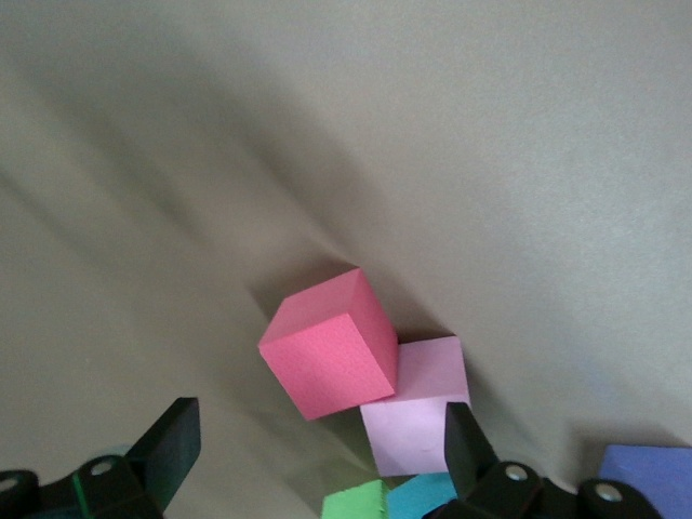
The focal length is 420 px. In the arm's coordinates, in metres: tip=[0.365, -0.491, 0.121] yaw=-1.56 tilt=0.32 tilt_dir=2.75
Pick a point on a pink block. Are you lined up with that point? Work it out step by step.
Pink block: pixel (328, 345)
Where the gripper would land: (346, 328)
Error right in the picture ≈ -0.011 m
Error up in the picture ≈ -0.012 m
Picture right, in the arm's axes = (cos(yaw), sin(yaw)) = (cos(-1.56), sin(-1.56)) = (0.011, -1.000)
Picture up, in the arm's axes = (-sin(yaw), cos(yaw)) = (1.000, 0.011)
Move = error right × picture right + error up × picture up = -0.011 × (0.011, -1.000) + (-0.012) × (1.000, 0.011) = (-0.012, 0.011) m
New position = tip + move = (0.365, -0.491) + (-0.012, 0.011) = (0.353, -0.480) m
Distance to move = √((-0.012)² + 0.011²) = 0.016 m
Lined up (within 0.02 m)? 0.016 < 0.02, so yes
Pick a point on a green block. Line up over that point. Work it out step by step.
Green block: pixel (363, 502)
Where the gripper would land: (346, 328)
Error right in the picture ≈ 0.005 m
Error up in the picture ≈ -0.191 m
Picture right, in the arm's axes = (cos(yaw), sin(yaw)) = (cos(-1.56), sin(-1.56)) = (0.011, -1.000)
Picture up, in the arm's axes = (-sin(yaw), cos(yaw)) = (1.000, 0.011)
Move = error right × picture right + error up × picture up = 0.005 × (0.011, -1.000) + (-0.191) × (1.000, 0.011) = (-0.191, -0.007) m
New position = tip + move = (0.365, -0.491) + (-0.191, -0.007) = (0.174, -0.498) m
Distance to move = √((-0.191)² + (-0.007)²) = 0.191 m
Lined up already (within 0.02 m)? 0.191 ≥ 0.02, so no
